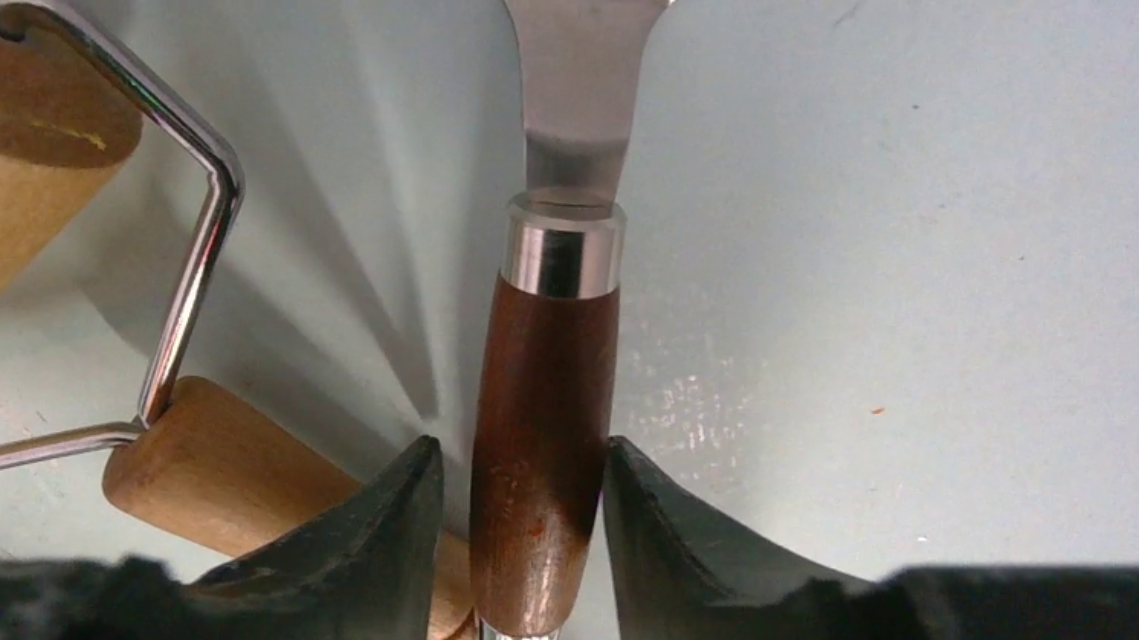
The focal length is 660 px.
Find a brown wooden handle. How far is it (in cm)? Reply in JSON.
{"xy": [551, 339], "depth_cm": 11.0}
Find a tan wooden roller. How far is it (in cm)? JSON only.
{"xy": [2, 126], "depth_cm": 7.5}
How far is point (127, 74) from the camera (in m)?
0.085
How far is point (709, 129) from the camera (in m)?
0.112
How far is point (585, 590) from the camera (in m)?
0.205
